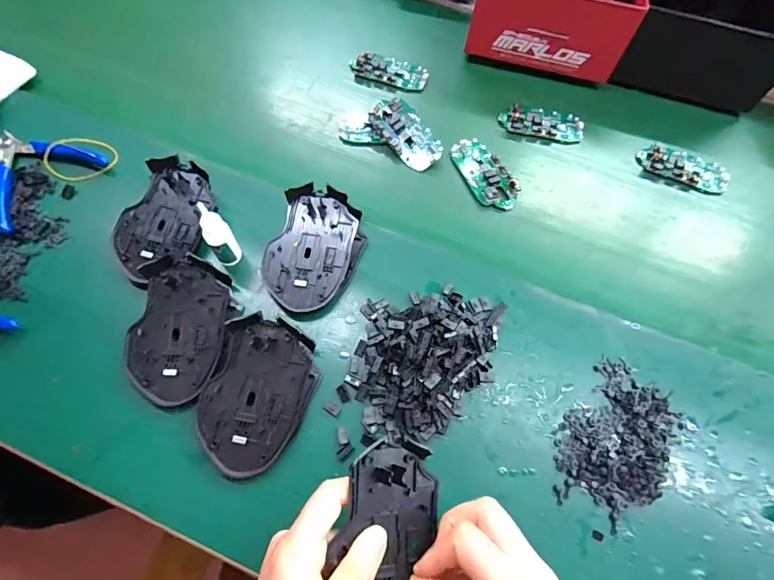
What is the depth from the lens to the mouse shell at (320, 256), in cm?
37.6
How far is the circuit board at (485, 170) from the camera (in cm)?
45.2
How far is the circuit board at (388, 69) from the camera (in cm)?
52.2
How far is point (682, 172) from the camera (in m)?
0.468
